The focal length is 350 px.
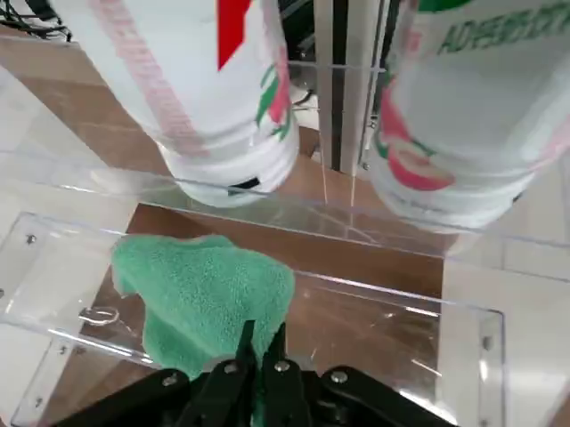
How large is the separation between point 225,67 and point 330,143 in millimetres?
251

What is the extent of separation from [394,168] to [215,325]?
10.1 centimetres

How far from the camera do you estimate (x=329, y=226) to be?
161 millimetres

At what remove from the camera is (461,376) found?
24.0 centimetres

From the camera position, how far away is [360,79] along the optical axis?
253mm

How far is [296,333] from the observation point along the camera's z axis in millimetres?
324

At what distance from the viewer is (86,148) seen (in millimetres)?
311

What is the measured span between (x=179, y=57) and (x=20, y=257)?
25.8cm

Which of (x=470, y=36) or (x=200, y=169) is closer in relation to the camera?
(x=470, y=36)

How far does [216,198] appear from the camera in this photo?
15.5cm

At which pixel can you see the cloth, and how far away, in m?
(210, 289), 0.160 m

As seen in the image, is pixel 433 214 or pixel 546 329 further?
pixel 546 329

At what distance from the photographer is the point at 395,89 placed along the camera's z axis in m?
0.104

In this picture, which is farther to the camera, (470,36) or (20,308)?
(20,308)

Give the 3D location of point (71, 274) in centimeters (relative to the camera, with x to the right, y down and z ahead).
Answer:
(-19.9, 5.5, 31.7)

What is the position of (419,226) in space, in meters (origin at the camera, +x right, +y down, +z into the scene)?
(0.056, 0.005, 0.145)

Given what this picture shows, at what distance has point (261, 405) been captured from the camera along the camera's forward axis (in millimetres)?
116
